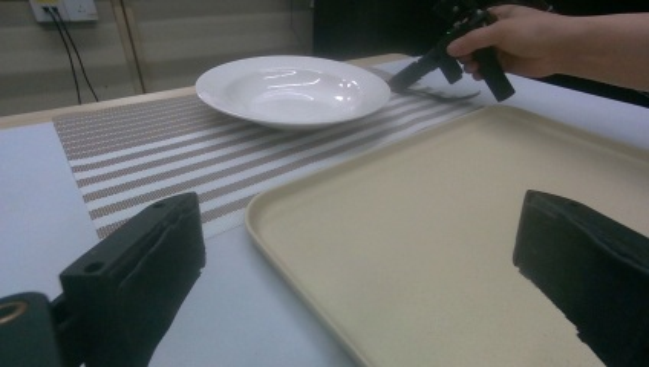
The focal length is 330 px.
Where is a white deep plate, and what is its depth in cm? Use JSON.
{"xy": [286, 92], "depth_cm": 42.0}
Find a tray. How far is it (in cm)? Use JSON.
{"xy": [384, 233], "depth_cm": 22.7}
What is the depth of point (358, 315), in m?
0.174
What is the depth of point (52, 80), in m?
1.136
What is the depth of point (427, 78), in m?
0.532
